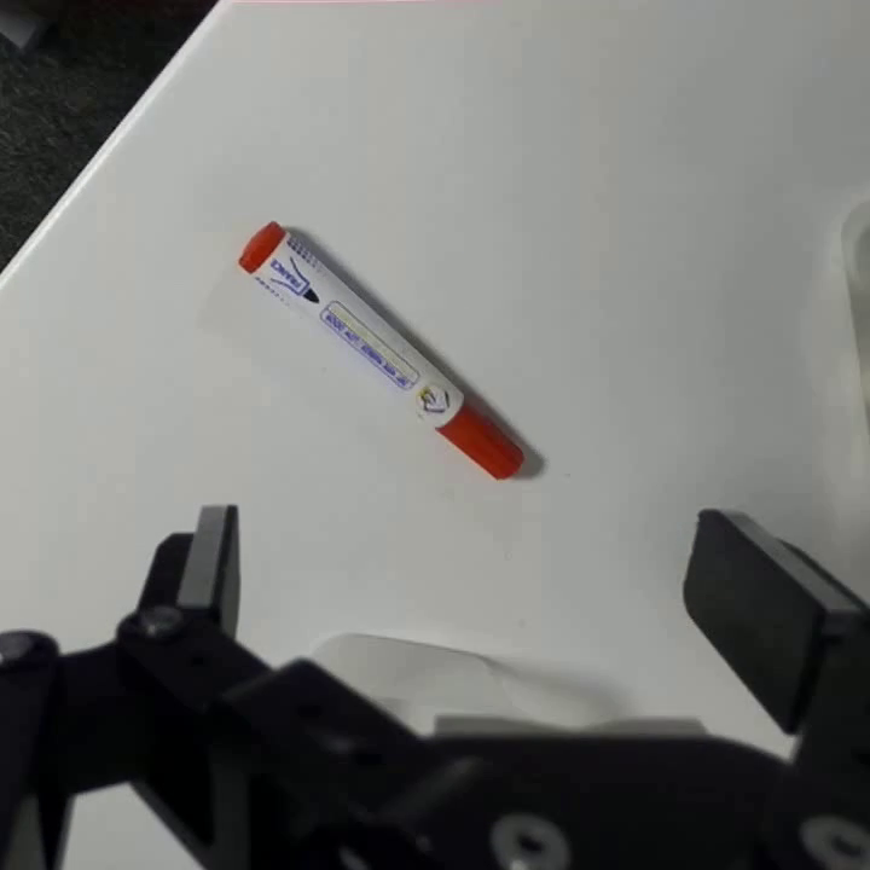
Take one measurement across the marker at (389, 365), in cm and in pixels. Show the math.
True span ≈ 13.5 cm
Opposite edges: (254, 236), (507, 477)
Span in pixels = √((507 - 254)² + (477 - 236)²) = 349 px
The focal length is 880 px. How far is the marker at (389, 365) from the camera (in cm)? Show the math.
Depth = focal length · true span / span in pixels = 880 · 13.5 / 349 = 34.0 cm
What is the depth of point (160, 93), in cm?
29.1
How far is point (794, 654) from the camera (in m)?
0.128
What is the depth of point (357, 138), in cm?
30.0
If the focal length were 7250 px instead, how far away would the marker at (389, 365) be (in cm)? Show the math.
Depth = focal length · true span / span in pixels = 7250 · 13.5 / 349 = 280.4 cm
